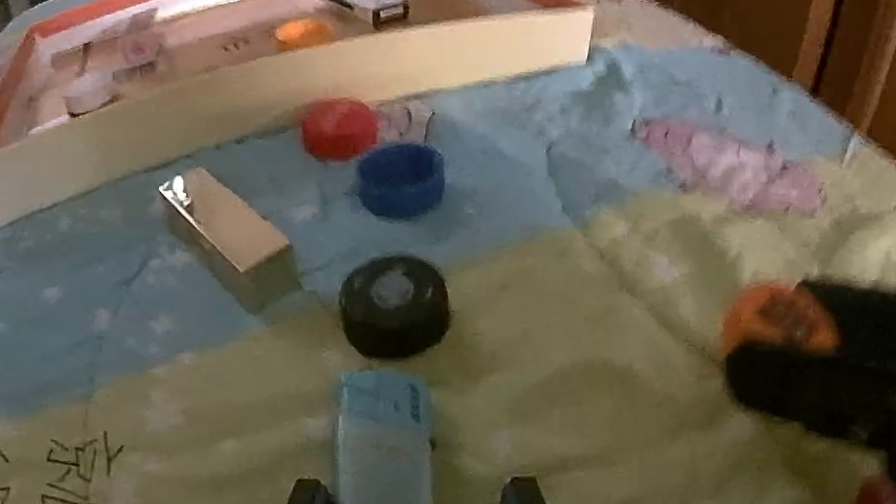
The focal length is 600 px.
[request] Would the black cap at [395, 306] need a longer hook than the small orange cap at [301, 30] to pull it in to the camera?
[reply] No
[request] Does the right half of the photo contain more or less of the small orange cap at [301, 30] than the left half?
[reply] Less
